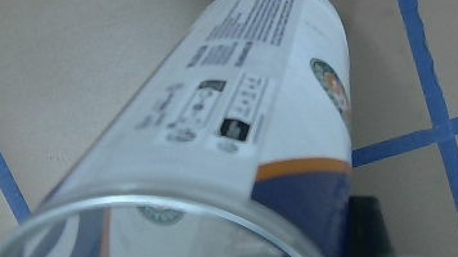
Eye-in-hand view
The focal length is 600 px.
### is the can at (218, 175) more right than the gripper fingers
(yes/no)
no

